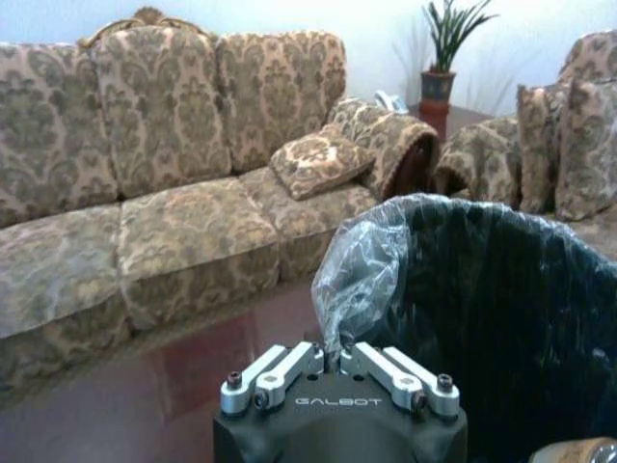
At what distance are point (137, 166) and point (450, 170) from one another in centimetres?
141.4

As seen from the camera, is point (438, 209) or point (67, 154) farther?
point (67, 154)

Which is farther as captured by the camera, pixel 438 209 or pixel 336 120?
pixel 336 120

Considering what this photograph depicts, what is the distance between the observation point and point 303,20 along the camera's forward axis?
1963 mm

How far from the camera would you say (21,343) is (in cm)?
89.9

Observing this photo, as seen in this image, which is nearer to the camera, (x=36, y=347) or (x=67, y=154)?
(x=36, y=347)

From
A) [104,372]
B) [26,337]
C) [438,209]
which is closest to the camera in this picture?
[438,209]

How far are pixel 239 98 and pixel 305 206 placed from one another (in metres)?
0.602

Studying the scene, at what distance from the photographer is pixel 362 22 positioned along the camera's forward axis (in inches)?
85.15

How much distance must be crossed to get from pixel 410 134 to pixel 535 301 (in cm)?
122.4

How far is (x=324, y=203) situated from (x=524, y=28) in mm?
2255

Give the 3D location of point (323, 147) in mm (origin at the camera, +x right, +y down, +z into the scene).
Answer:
(61, -314, 1529)

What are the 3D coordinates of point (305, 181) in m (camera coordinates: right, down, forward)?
(-0.026, -0.171, 1.403)

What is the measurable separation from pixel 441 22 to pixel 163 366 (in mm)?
2436

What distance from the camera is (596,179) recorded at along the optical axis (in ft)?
3.893

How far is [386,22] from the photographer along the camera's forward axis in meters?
2.253

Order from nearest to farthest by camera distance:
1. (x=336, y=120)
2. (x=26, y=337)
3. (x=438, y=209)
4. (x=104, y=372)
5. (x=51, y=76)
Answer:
(x=438, y=209)
(x=104, y=372)
(x=26, y=337)
(x=51, y=76)
(x=336, y=120)

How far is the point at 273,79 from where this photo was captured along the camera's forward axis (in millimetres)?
1644

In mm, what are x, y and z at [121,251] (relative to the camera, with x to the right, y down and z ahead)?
(-673, 50, 1112)

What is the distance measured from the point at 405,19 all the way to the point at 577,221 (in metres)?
1.643

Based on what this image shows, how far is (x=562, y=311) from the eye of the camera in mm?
261

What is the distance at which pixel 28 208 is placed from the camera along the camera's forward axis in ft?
4.186

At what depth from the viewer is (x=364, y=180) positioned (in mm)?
1497
